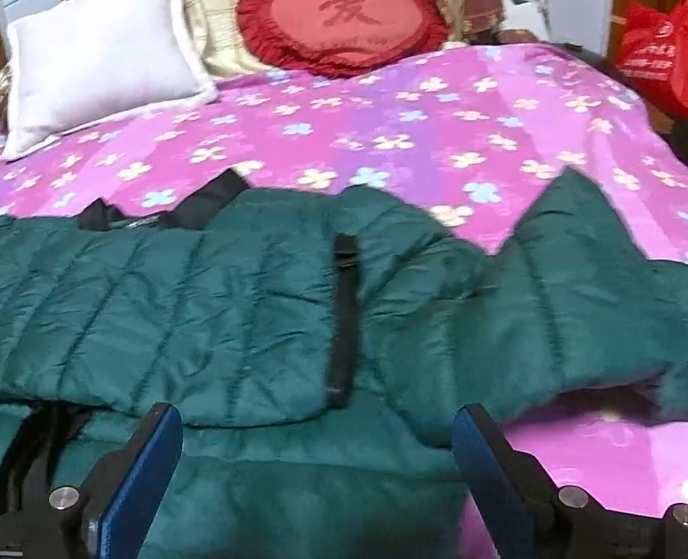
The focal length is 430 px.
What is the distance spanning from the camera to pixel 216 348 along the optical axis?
0.224m

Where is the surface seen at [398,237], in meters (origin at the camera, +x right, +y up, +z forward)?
(0.037, 0.028, 0.284)

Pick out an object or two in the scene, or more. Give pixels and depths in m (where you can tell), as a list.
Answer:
- jacket (183, 312): 0.239 m
- red bag (674, 49)

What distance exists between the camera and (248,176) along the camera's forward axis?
43.5 centimetres

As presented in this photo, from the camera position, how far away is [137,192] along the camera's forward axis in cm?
43.2

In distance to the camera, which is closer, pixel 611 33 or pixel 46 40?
pixel 46 40

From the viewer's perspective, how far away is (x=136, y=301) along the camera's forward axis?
23.9 centimetres

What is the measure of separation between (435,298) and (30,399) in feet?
0.815

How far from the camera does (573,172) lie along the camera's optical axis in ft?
0.827

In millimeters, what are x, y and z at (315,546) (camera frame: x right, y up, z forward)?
(-10, -111, 152)

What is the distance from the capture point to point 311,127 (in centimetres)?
52.4

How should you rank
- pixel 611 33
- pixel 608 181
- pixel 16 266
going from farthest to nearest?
pixel 611 33 > pixel 608 181 > pixel 16 266

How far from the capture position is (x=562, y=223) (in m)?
0.201

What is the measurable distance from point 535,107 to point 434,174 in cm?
29.4

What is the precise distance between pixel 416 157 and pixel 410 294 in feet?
0.830

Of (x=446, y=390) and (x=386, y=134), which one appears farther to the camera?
(x=386, y=134)

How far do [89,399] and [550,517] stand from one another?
21.2cm

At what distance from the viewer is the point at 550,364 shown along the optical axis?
0.146 meters
